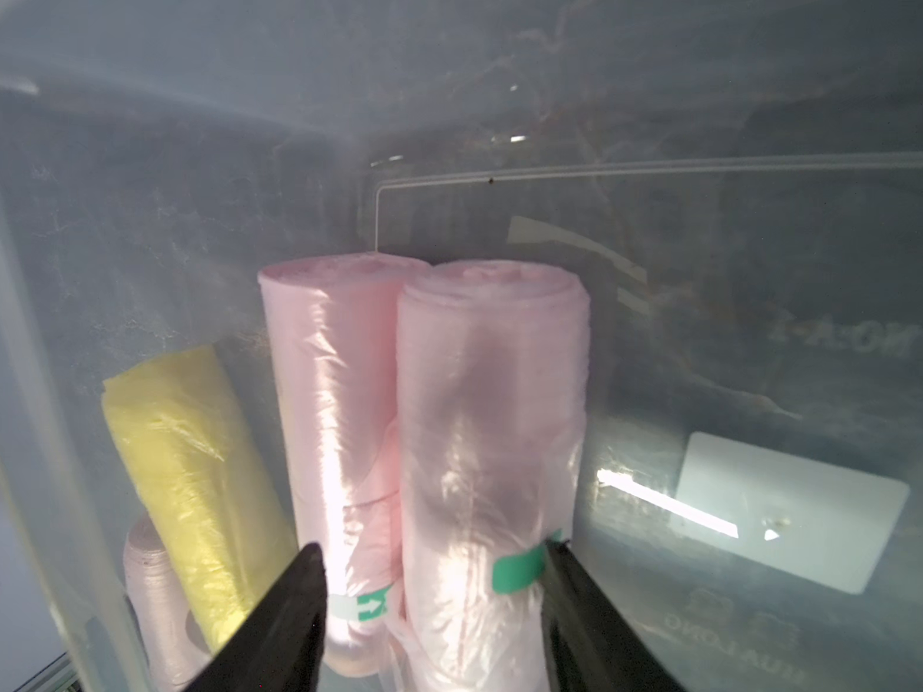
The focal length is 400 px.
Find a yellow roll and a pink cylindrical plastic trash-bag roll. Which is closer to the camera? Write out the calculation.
Yellow roll: at (174, 413), depth ≈ 16.6 cm
Pink cylindrical plastic trash-bag roll: at (464, 452), depth ≈ 8.5 cm
Compare the depths: 8.5 < 16.6
Closer to the camera: pink cylindrical plastic trash-bag roll
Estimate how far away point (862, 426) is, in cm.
8.8
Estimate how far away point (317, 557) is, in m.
0.091
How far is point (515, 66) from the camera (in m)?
0.101
